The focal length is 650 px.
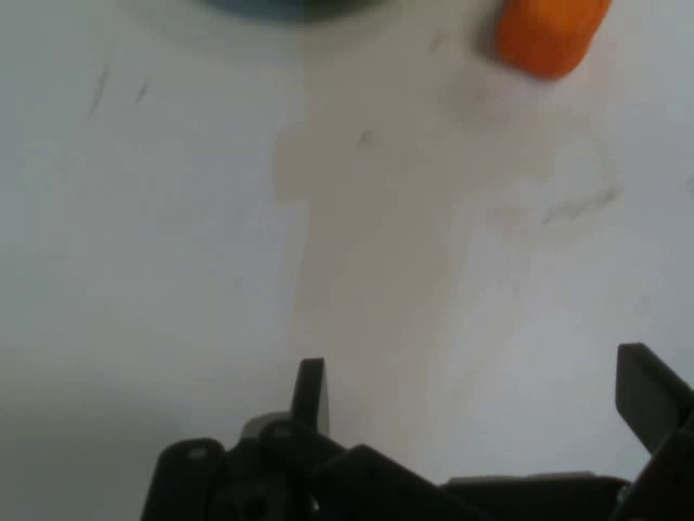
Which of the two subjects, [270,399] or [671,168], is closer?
[270,399]

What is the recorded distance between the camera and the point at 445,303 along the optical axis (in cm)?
37.2

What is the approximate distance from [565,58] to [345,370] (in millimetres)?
214

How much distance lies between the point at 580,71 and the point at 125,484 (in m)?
0.352

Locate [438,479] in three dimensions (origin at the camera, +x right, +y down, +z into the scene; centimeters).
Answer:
(4.9, 11.8, 35.5)

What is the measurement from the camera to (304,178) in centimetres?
37.9

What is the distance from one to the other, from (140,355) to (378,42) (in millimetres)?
228

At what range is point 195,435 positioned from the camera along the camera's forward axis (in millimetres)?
347

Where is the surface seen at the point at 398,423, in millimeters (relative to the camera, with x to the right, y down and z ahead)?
(28, 89, 358)

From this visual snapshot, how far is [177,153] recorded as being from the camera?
37.5cm

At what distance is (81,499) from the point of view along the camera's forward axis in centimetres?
33.8

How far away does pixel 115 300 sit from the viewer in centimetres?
35.8

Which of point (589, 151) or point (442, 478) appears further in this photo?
point (589, 151)

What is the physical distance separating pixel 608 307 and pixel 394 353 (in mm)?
127

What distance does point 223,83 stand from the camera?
15.15 inches

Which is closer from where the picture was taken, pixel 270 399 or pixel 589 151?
pixel 270 399

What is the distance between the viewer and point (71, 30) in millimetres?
383

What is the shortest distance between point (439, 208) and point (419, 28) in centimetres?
11.3

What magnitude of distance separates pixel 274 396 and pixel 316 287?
64 mm

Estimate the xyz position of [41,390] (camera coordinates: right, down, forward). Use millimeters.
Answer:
(-160, 68, 346)

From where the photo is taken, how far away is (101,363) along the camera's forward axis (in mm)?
351
